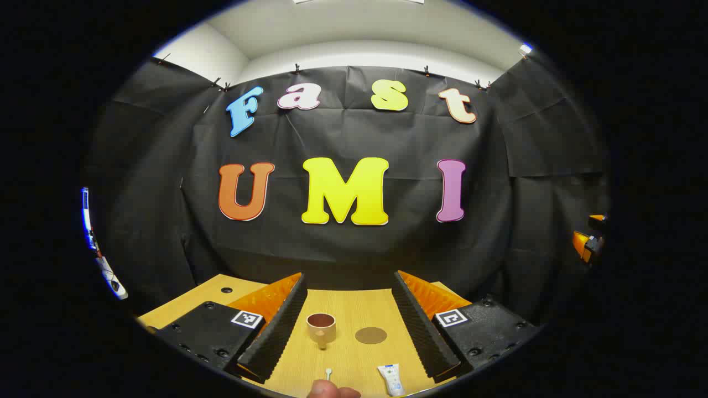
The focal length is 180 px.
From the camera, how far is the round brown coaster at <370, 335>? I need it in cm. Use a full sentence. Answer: The z-distance from the camera to the round brown coaster at <370, 335> is 40.2 centimeters.
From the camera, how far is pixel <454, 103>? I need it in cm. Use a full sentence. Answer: The z-distance from the camera to pixel <454, 103> is 81.0 centimeters.
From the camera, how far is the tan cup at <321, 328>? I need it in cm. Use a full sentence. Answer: The z-distance from the camera to the tan cup at <321, 328> is 33.7 centimeters.
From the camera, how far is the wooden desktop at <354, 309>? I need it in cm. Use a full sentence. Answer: The z-distance from the camera to the wooden desktop at <354, 309> is 56.1 centimeters.
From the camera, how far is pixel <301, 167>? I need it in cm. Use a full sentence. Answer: The z-distance from the camera to pixel <301, 167> is 81.0 centimeters.
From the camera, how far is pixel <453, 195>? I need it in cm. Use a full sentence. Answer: The z-distance from the camera to pixel <453, 195> is 79.2 centimeters.
